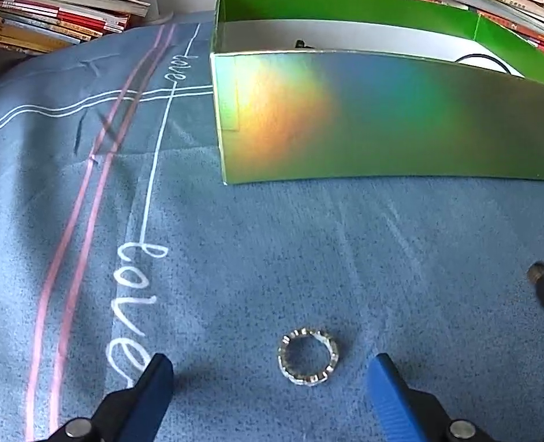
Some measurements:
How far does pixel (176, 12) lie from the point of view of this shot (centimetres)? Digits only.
54.3
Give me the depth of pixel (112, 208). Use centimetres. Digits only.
18.2
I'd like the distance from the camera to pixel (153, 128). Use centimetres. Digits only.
23.8
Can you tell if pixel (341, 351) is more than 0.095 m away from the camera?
yep
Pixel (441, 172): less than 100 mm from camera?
nope
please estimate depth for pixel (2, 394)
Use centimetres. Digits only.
10.5
